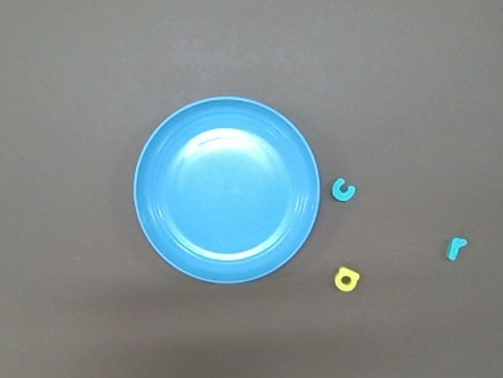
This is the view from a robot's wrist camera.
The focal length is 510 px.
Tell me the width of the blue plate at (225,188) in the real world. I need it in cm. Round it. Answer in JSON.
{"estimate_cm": 20}
